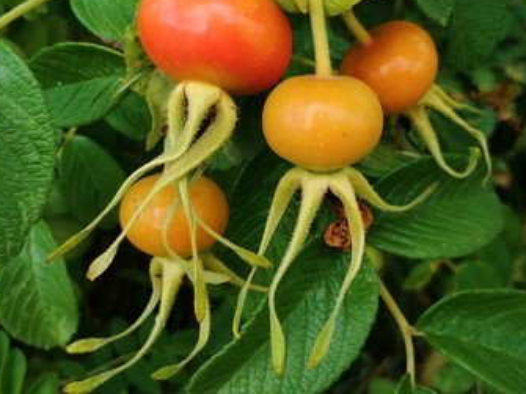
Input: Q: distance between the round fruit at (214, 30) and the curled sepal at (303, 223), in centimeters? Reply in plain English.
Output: Measured in 3D, the distance from the round fruit at (214, 30) to the curled sepal at (303, 223) is 3.4 cm.
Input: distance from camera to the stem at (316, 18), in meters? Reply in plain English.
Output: Seen from the camera, the stem at (316, 18) lies at a depth of 0.220 m.
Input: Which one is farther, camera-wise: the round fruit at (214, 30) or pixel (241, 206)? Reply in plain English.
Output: Between pixel (241, 206) and the round fruit at (214, 30), the one that lies farther from the camera is pixel (241, 206).
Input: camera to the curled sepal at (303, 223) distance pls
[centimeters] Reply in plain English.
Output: From the lens, the curled sepal at (303, 223) is about 21.8 cm away.
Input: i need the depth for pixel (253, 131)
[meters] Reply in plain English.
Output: Seen from the camera, pixel (253, 131) lies at a depth of 0.252 m.
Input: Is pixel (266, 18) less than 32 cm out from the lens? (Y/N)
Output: Y
